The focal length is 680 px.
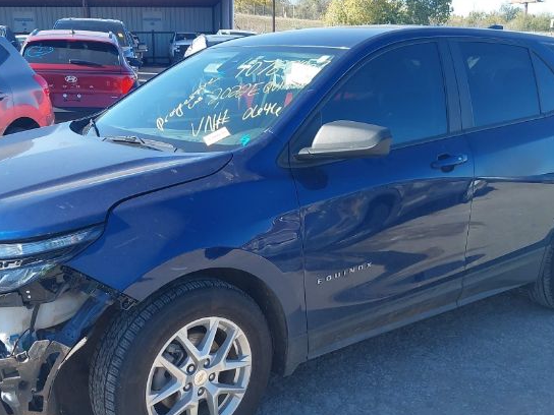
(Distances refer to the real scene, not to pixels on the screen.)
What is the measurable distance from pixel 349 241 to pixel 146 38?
36921 millimetres

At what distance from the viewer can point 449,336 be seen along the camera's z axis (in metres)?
4.32

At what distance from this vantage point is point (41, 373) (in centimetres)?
244

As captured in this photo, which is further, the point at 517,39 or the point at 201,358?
the point at 517,39

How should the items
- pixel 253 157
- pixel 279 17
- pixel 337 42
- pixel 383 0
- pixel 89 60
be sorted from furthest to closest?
1. pixel 279 17
2. pixel 383 0
3. pixel 89 60
4. pixel 337 42
5. pixel 253 157

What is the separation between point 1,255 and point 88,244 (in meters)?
0.31

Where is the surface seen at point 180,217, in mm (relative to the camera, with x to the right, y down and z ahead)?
(-388, 39, 2713)

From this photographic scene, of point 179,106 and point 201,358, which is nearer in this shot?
point 201,358

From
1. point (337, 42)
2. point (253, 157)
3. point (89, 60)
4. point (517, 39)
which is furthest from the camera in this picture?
point (89, 60)

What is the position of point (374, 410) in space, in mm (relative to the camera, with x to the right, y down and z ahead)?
(494, 1033, 3412)

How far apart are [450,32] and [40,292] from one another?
282 centimetres

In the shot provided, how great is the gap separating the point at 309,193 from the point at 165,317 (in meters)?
0.90

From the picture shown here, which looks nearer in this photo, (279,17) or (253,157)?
(253,157)

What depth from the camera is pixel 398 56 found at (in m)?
3.70

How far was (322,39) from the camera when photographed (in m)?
3.82

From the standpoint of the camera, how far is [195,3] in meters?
37.5

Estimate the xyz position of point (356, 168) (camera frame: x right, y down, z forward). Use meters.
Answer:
(0.39, -0.19, 3.32)

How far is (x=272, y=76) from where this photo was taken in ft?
11.7

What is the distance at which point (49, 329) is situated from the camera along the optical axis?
2498 mm

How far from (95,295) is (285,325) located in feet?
3.14

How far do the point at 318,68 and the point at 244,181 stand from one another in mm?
840

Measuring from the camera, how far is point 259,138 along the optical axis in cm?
312

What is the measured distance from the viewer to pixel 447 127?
381 centimetres
